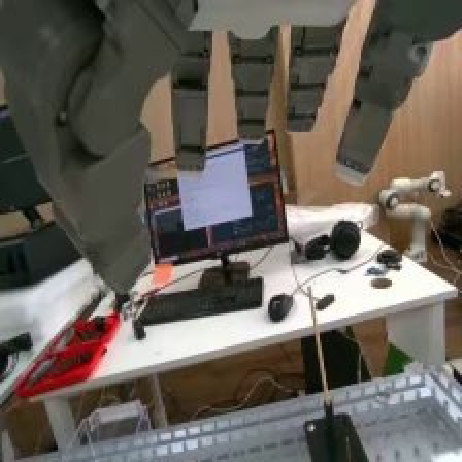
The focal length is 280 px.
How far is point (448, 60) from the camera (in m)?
2.388
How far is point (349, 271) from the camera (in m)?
0.945
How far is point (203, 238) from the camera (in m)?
1.100
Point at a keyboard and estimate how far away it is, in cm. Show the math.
Pixel: (244, 295)
Edges: (144, 312), (261, 292)
Apparent size = √((261 − 144)² + (312 − 292)²) = 119 px
Actual size ≈ 42.5 cm
Depth = focal length × actual size / apparent size = 280 × 42.5 / 119 = 100.0 cm
